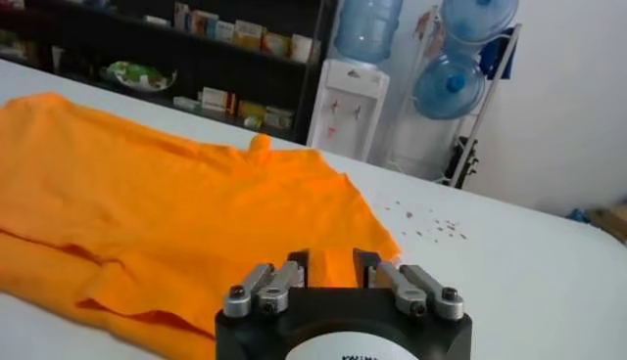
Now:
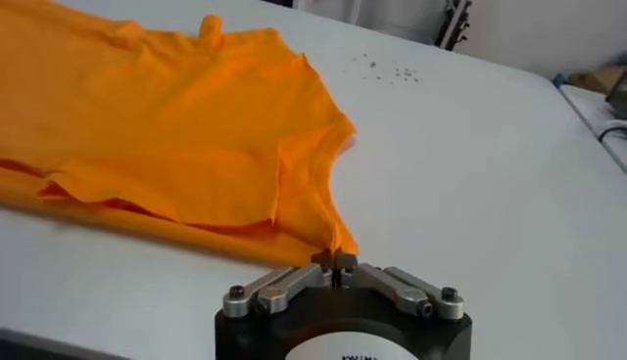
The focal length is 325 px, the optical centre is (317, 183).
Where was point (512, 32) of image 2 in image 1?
[520, 168]
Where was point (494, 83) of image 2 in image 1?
[550, 238]
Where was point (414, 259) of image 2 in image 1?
out of view
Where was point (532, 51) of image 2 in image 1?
[542, 185]
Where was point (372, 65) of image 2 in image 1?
[409, 215]
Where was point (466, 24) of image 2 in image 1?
[475, 160]
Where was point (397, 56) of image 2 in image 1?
[433, 204]
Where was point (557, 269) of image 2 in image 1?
out of view
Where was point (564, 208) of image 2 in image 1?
out of view
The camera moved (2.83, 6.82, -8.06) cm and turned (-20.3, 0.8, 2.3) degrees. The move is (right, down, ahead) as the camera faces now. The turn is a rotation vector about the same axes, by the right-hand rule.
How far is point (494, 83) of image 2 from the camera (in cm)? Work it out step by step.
Same point in image 1: (550, 238)
Lens distortion: small
With the camera's turn undone = (550, 238) rotated by (20.3, -0.8, -2.3) degrees = (545, 112)
Shift in x = 545 - 494 = 51 px
Pixels from centre = 545 - 317 = 228 px
Depth = (focal length · move right - pixels from centre · move ahead) / shift = (325 · 2.83 - 228 · (-8.06)) / 51 = (919.75 - (-1837.68)) / 51 = 2757.43 / 51 = 54.1 cm
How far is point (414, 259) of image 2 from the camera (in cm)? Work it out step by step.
Same point in image 1: out of view, so can't triangulate
Depth by eye ≈ 25.4 cm
